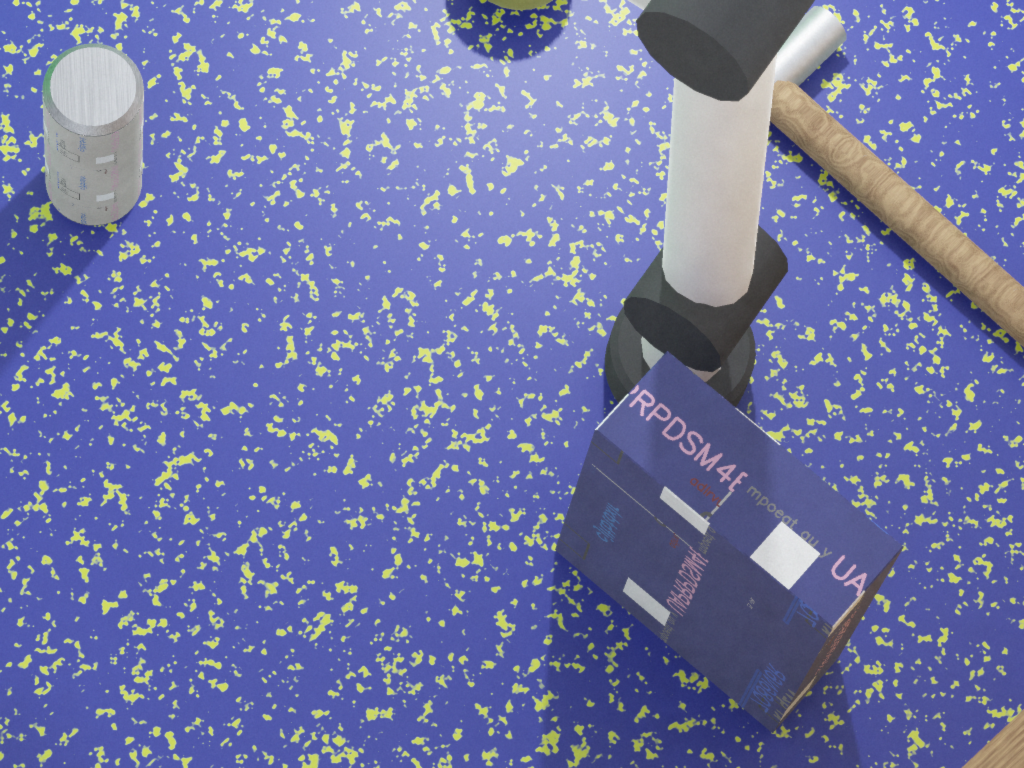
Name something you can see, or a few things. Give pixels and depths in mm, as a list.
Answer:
- hammer [883, 179]: 2346 mm

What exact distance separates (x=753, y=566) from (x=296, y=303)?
0.360m

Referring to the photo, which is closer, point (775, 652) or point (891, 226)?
point (775, 652)

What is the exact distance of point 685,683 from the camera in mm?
2263

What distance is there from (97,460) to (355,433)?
141 millimetres

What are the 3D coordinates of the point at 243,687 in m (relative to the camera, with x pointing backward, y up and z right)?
(-2.240, -0.162, -0.143)

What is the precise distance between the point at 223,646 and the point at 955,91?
532 mm

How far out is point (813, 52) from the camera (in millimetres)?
2370

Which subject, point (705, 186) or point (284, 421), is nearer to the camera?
point (705, 186)

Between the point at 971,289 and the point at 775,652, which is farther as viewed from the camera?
the point at 971,289

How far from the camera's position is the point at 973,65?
7.885 ft

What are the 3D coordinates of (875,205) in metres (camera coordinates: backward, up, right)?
(-2.349, 0.100, 0.203)

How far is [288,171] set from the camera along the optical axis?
2.343 metres

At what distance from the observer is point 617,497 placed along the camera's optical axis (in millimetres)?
2147

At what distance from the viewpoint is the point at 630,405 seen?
210.1cm

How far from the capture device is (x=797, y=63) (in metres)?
2.366

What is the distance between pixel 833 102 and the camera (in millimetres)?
2388

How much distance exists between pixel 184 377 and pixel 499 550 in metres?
0.197
